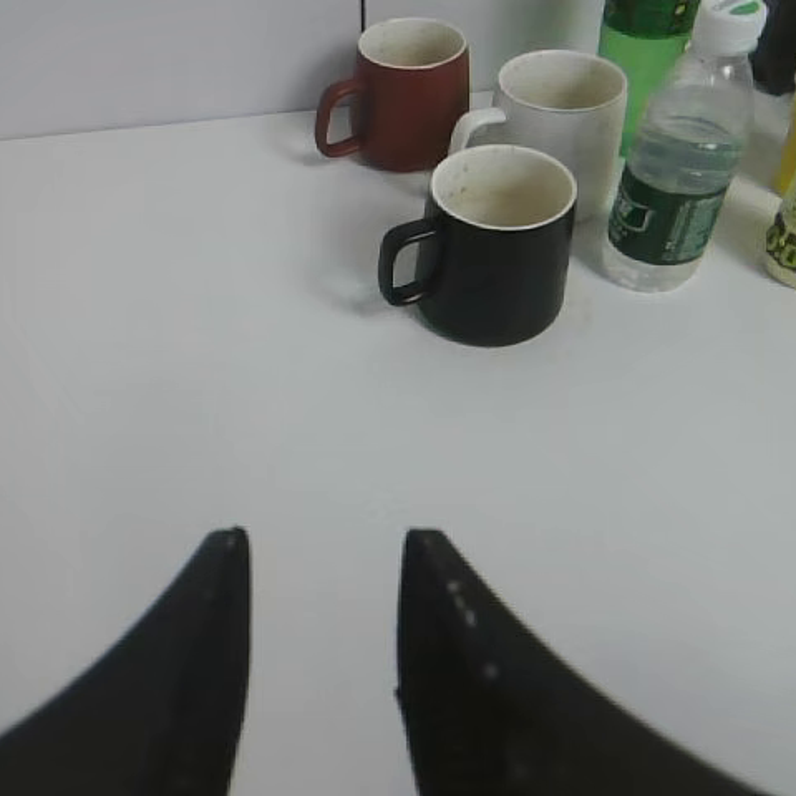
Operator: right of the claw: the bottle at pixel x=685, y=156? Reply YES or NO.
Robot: YES
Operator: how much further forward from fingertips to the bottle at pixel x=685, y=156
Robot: Close to 36.3 cm.
